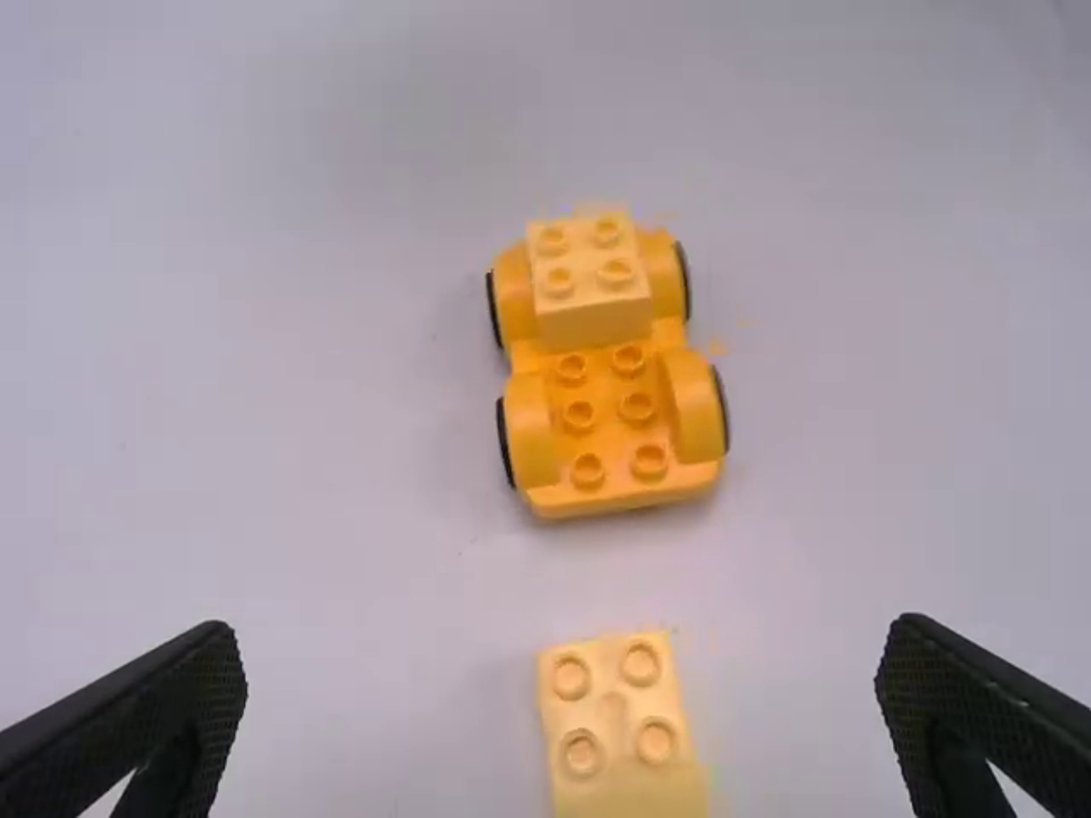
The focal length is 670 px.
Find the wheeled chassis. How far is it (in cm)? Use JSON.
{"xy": [609, 391], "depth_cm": 18.2}
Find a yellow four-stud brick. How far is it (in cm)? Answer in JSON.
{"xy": [621, 783], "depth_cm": 13.8}
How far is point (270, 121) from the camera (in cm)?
29.7
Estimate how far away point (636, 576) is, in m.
0.178
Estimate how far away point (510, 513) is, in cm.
19.1
